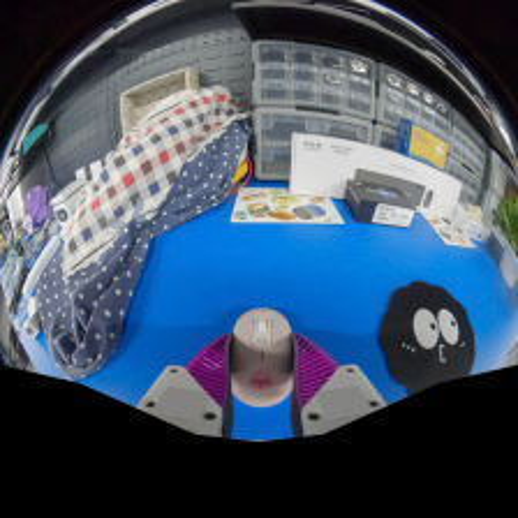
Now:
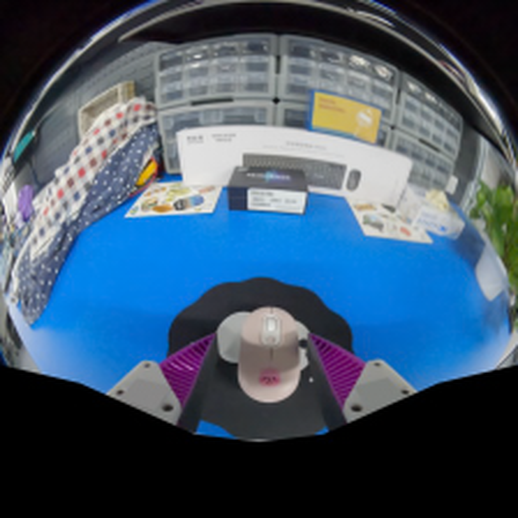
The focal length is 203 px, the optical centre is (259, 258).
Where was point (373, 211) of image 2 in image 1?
[440, 224]
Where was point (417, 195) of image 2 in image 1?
[465, 210]
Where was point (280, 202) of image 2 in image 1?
[397, 217]
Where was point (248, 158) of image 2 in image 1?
[360, 173]
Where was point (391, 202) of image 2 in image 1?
[447, 216]
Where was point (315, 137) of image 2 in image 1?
[410, 162]
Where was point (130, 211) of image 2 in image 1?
[235, 215]
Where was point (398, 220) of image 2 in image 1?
[455, 231]
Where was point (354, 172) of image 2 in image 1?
[429, 192]
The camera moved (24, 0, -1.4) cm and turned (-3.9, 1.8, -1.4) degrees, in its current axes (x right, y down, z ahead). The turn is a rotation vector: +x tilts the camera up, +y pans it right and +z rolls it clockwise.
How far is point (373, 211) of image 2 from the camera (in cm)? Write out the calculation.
In image 1: (440, 224)
Lens distortion: too large to triangulate
Depth ≈ 40.5 cm
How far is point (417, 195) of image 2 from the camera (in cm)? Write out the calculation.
In image 1: (465, 210)
Lens distortion: too large to triangulate
Depth ≈ 35.7 cm
